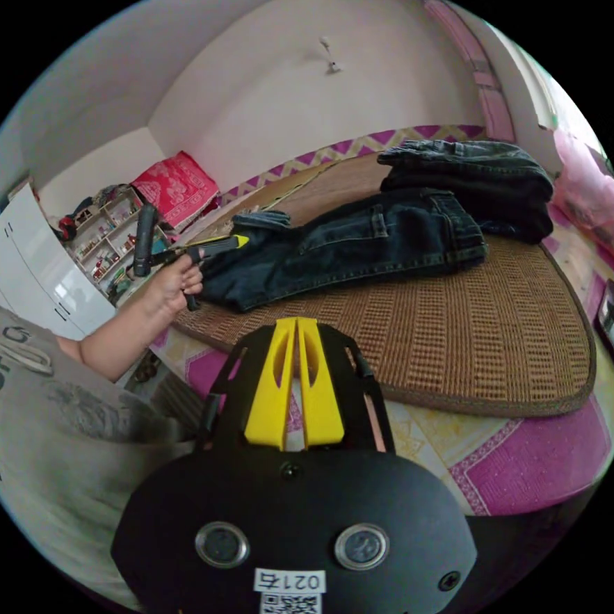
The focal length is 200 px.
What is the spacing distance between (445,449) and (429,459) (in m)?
0.02

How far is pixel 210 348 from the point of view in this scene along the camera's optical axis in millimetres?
341

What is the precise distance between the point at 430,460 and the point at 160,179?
10.866 ft

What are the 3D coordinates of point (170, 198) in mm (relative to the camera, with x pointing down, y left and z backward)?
(-1489, 1805, -2024)

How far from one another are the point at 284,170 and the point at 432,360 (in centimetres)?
239.6

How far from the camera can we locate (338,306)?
27.9 cm

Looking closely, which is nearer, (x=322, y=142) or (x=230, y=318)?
(x=230, y=318)

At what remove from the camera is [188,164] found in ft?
6.80

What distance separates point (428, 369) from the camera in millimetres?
171

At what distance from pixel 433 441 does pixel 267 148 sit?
258.5 cm

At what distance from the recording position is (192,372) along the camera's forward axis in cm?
30.5

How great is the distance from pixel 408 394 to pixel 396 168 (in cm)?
49.9

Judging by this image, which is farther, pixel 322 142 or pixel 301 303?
pixel 322 142

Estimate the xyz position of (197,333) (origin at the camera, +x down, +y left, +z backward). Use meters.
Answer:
(0.053, 0.228, -0.370)

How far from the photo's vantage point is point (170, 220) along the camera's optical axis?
208.8 cm

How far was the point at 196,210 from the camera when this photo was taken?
228.3cm

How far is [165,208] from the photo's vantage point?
2021mm

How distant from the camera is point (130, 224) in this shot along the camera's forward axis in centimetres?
192.9

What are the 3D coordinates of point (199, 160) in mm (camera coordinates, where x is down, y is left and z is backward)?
(-2110, 1482, -2108)

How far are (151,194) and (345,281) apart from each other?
3.00m
